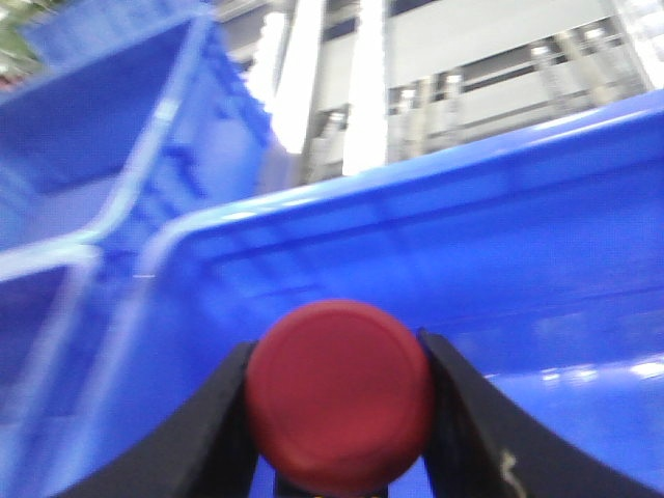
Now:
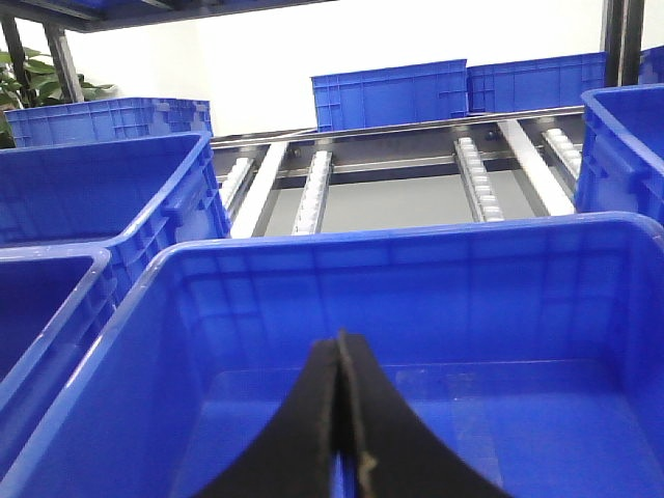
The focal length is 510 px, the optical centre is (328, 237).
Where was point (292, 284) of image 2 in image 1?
[356, 246]
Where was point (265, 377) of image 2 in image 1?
hidden
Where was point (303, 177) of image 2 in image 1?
[352, 20]
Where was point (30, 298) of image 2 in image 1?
[38, 309]
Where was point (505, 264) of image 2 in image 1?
out of view
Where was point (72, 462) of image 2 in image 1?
out of view
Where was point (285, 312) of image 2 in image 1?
[357, 278]
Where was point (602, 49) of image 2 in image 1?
out of view
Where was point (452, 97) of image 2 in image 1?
out of view
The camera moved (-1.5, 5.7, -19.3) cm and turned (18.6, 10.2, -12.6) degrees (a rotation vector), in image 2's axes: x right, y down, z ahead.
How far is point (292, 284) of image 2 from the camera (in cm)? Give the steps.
Same point in image 1: (356, 246)
Lens distortion: small
Without the rotation = (356, 246) rotated by (-18.6, -10.2, 12.6) degrees = (242, 414)
Parallax in y = 414 - 284 = 130 px
Pixels from centre = 414 - 237 = 177 px
Depth = (focal length * move down - pixels from centre * move ahead) / parallax = (510 * 5.7 - 177 * (-19.3)) / 130 = (2907 - (-3416.1)) / 130 = 6323.1 / 130 = 48.6 cm
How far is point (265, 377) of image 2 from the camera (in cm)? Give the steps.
Same point in image 1: hidden, so can't triangulate
Depth ~ 54.3 cm
